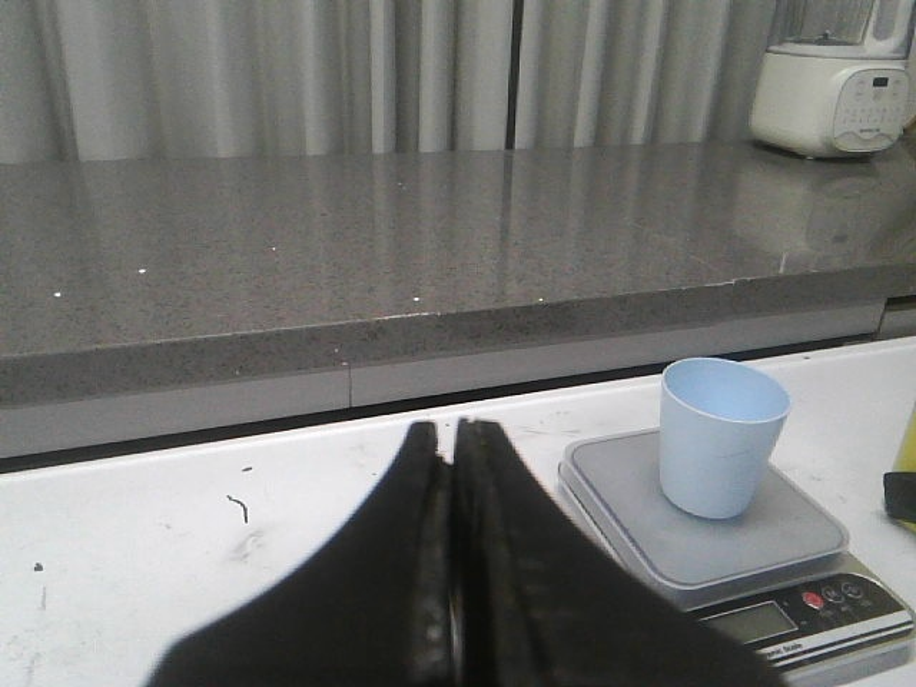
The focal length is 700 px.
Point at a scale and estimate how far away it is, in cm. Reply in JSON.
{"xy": [743, 551], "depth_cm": 42.9}
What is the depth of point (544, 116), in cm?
124.5
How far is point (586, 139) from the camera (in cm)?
126.8
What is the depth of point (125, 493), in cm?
51.8
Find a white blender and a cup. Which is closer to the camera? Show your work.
White blender: at (837, 88), depth: about 111.4 cm
Cup: at (723, 451), depth: about 41.8 cm
Depths: 41.8 < 111.4
Closer: cup
